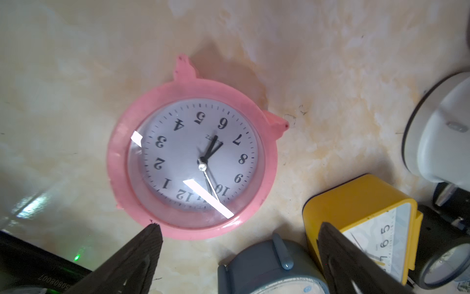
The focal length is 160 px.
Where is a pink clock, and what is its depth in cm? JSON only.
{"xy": [193, 150], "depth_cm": 10.7}
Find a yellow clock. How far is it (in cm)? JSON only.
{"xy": [382, 228], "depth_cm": 17.3}
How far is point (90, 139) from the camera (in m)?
0.120
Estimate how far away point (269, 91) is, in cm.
13.6
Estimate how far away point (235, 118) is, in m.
0.104
